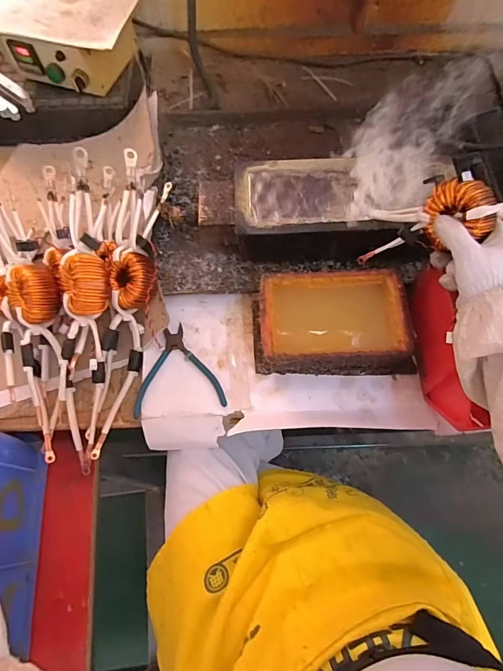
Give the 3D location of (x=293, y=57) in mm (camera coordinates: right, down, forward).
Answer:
(94, -583, 852)

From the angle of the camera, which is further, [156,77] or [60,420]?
[156,77]

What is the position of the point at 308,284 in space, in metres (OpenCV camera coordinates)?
(0.084, -0.070, 0.555)

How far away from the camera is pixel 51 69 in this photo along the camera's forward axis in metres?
0.725

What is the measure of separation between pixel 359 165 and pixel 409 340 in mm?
252

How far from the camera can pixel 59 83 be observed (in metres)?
0.737

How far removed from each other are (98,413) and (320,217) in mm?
433

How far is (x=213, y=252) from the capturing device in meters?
0.649

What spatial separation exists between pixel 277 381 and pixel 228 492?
0.166 m

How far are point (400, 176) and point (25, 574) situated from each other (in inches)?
29.15

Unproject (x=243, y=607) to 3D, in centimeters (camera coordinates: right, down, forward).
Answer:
(-0.8, 30.4, 41.1)

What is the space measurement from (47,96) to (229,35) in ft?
1.303

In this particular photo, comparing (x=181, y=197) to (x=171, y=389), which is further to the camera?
(x=181, y=197)

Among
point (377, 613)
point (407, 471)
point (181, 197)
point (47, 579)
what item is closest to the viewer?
point (377, 613)

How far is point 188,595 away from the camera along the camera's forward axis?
1.459ft

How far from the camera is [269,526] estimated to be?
0.447m

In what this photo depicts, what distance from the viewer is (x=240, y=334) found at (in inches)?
23.05

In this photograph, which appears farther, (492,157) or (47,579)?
(492,157)

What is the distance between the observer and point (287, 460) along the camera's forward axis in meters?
1.216

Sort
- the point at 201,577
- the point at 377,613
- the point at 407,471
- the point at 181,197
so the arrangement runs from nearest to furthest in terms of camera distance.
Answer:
1. the point at 377,613
2. the point at 201,577
3. the point at 181,197
4. the point at 407,471

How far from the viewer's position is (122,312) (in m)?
0.566

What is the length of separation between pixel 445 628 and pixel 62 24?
3.256 feet

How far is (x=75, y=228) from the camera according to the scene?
1.794 ft
